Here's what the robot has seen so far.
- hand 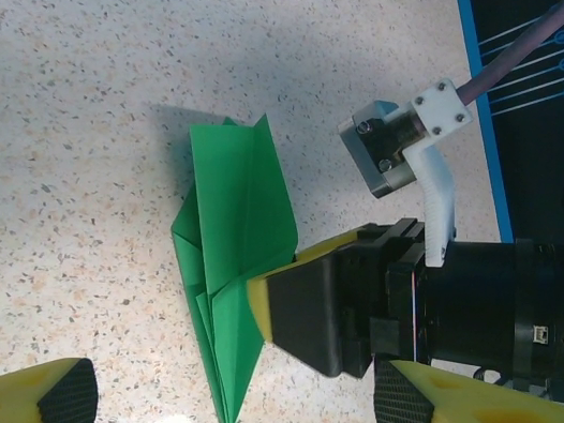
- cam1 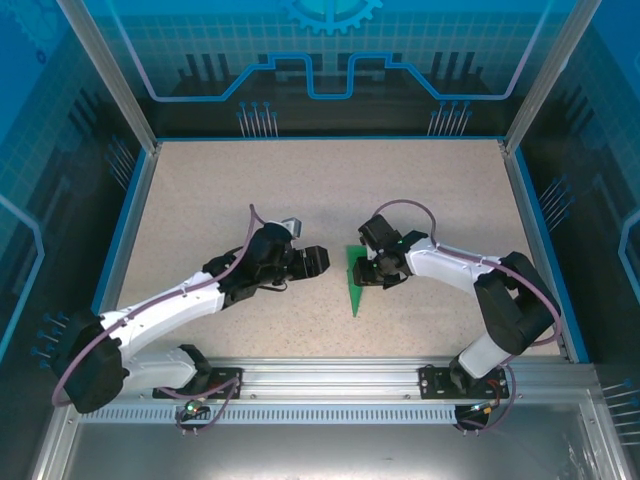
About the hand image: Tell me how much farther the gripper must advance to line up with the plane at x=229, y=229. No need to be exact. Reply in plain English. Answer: Along the tool axis, the plane at x=229, y=229 sits beyond the tool tip by 0.17 metres.
